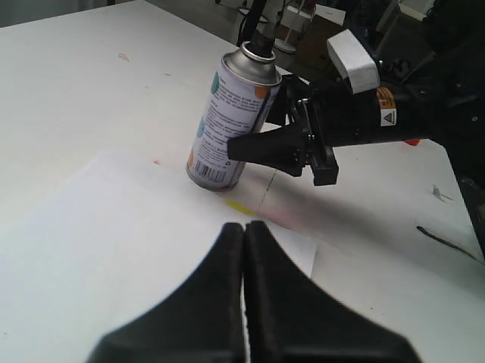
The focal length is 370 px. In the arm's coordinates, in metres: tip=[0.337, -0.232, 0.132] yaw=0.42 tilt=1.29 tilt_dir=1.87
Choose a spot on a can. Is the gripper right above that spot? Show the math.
Can: at (228, 122)
Spot straight below the gripper: below the image
Gap right in the image: about 0.017 m
Gap up in the image: about 0.206 m
Image right, in the arm's axes = (cos(yaw), sin(yaw)) = (cos(0.42), sin(0.42)) = (0.913, 0.408)
Image up, in the arm's axes = (-sin(yaw), cos(yaw)) = (-0.408, 0.913)
Move = gap right * image right + gap up * image up = 0.017 * (0.913, 0.408) + 0.206 * (-0.408, 0.913) = (-0.069, 0.195) m
Target = tip + move = (0.337, -0.232) + (-0.069, 0.195) = (0.268, -0.037) m
Distance to move = sqrt((-0.069)^2 + 0.195^2) = 0.207 m
Lined up (within 0.02 m)? 0.207 >= 0.02, so no
